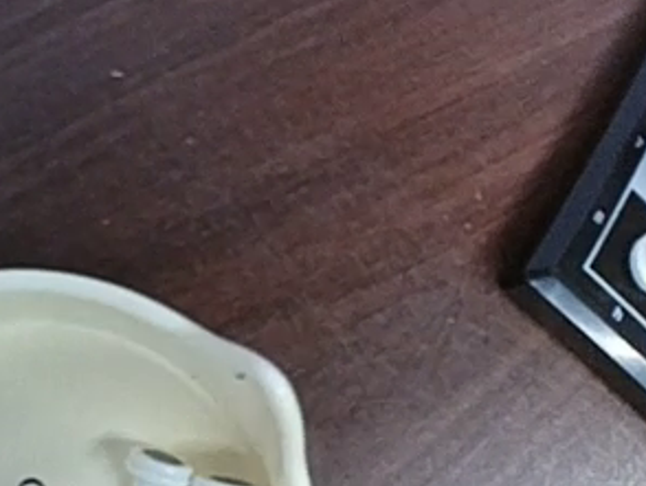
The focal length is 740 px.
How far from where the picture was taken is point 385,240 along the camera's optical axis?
0.21 meters

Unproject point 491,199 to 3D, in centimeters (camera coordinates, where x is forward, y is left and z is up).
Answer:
(21.9, -5.1, 1.3)

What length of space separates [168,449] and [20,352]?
4.3 centimetres

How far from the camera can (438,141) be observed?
21.9cm

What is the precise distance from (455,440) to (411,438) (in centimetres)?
1.3

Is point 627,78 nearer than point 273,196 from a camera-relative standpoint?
No

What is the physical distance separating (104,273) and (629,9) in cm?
20.7

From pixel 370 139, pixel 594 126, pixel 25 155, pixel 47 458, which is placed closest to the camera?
pixel 47 458

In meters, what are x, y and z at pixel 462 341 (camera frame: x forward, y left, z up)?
(0.206, -0.040, -0.027)

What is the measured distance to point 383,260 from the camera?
0.21m

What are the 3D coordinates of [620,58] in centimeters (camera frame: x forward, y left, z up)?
(24.5, -10.7, 6.5)

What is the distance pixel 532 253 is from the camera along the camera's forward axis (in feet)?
0.71

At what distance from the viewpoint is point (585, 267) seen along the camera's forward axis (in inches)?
7.95

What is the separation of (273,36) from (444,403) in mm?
117

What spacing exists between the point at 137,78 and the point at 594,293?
5.63 inches

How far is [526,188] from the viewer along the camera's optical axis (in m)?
0.22

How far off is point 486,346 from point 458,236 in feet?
0.11

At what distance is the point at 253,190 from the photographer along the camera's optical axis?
0.666 feet

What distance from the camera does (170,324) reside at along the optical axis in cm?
15.1

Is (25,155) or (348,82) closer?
(25,155)

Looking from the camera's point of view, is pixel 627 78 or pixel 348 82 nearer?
pixel 348 82

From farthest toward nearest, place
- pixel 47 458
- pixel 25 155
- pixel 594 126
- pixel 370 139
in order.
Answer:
pixel 594 126 → pixel 370 139 → pixel 25 155 → pixel 47 458

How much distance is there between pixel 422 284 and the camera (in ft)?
0.68
